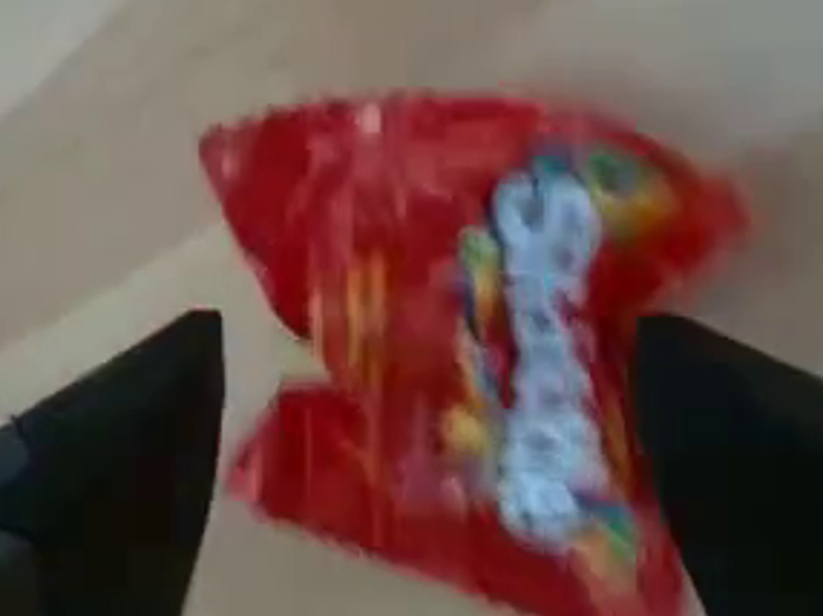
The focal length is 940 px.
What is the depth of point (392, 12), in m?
0.149
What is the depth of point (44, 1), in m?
0.193
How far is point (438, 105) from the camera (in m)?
0.138
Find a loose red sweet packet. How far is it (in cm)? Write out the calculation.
Location: (502, 349)
Edges: (412, 568), (484, 98)
Size in the image = √((484 − 412)² + (568 − 98)²) = 475 px
True size ≈ 7.2 cm
Distance = focal length × true size / size in the image = 940 × 7.2 / 475 = 14.2 cm
